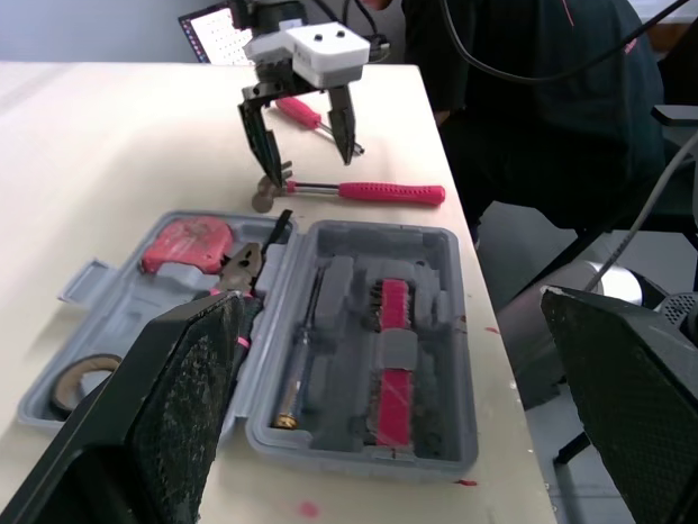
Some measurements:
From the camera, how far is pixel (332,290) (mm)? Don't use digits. three hundred seven millimetres
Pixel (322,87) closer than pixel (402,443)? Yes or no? no
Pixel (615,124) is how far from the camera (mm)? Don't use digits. seven hundred seventy-five millimetres
